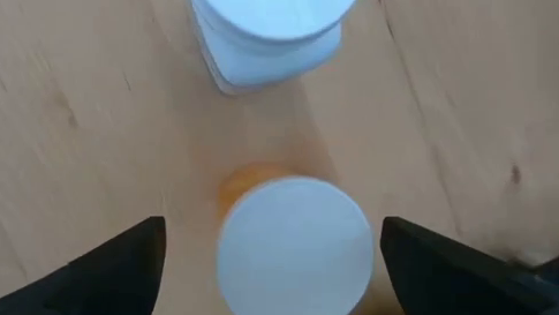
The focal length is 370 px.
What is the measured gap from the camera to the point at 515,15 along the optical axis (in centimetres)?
17.4

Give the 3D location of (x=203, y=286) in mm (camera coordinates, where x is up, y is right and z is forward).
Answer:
(-59, -35, 165)

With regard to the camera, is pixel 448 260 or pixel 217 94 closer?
pixel 448 260

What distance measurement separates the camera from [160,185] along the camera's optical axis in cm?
15.7

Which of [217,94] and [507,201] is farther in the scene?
[507,201]

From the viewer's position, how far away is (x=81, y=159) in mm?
150

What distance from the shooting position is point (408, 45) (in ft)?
0.550

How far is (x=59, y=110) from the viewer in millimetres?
146

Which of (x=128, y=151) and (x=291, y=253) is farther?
(x=128, y=151)

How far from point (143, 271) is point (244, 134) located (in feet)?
0.291

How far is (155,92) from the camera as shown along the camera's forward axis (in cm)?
15.2

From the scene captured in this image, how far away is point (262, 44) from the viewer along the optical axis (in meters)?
0.078

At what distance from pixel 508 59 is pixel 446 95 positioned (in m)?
0.032

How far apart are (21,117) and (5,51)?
27mm

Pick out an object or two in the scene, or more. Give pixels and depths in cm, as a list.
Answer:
- white cap (294, 254): 9.6 cm
- white bottle (278, 19): 7.4 cm

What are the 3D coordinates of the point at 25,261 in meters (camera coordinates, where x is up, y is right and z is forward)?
(-0.045, -0.111, 0.151)

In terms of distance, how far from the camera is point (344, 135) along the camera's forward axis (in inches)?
6.60

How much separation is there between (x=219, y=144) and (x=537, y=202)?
6.04 inches
